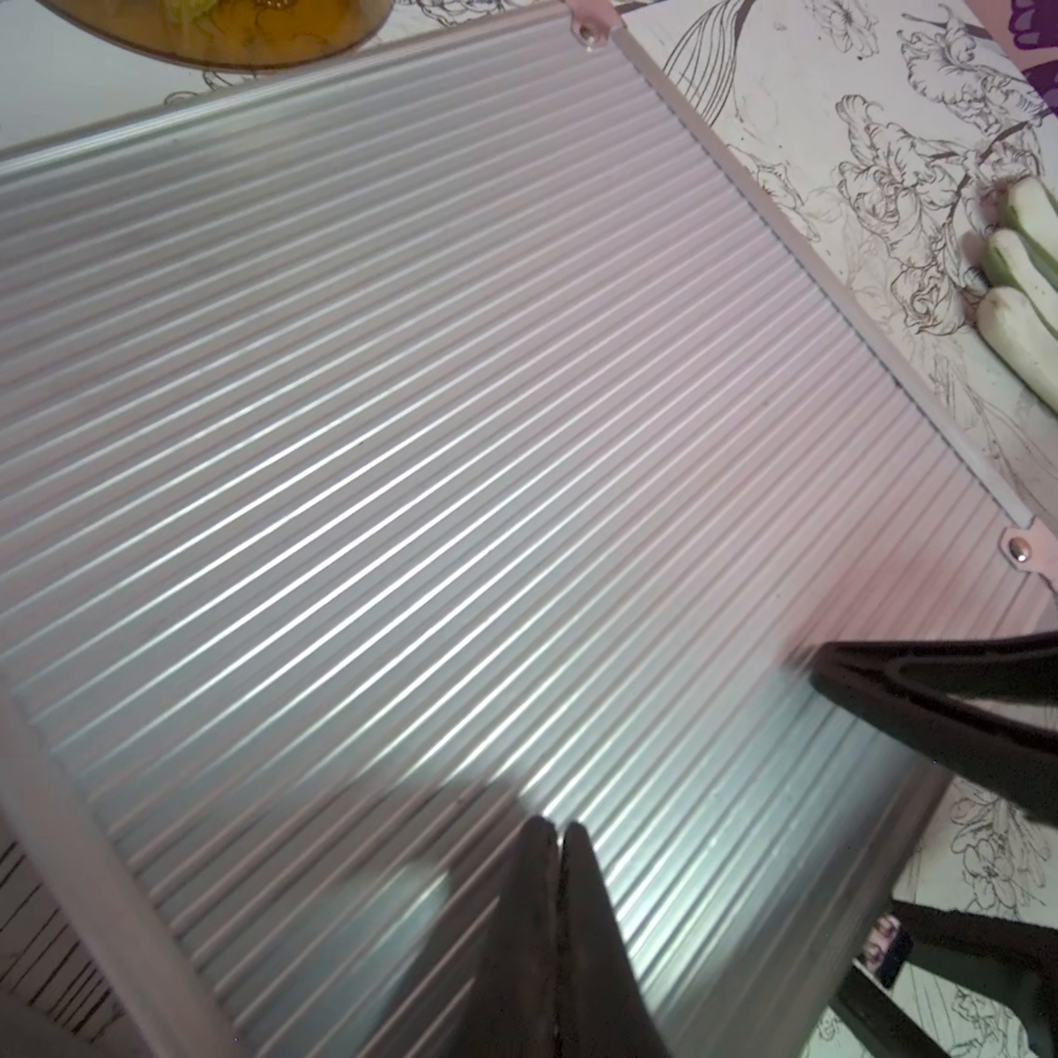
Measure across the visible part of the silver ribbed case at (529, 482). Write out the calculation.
True size ≈ 19.2 cm
Endpoints: (6, 812), (841, 286)
Apparent size = √((841 - 6)² + (812 - 286)²) = 987 px
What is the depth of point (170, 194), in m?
0.108
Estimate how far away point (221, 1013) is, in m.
0.074
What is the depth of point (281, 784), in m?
0.085
